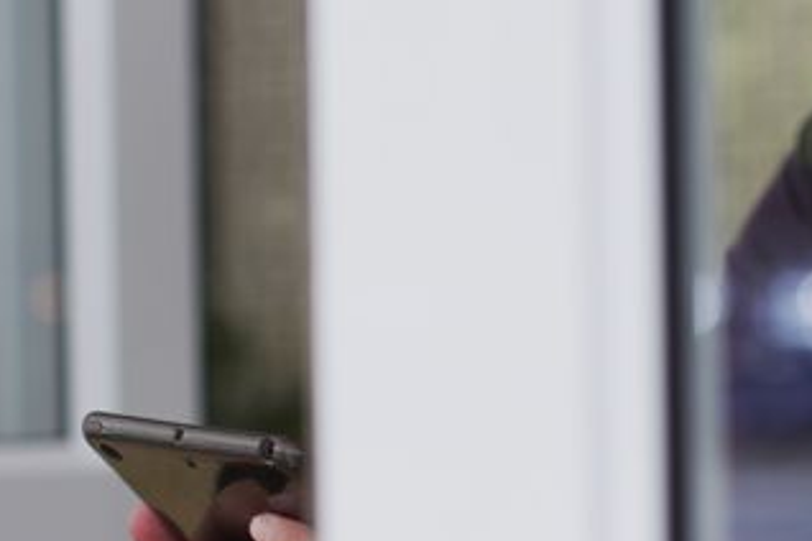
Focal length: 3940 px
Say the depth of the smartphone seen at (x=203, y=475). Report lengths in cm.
167.2 cm
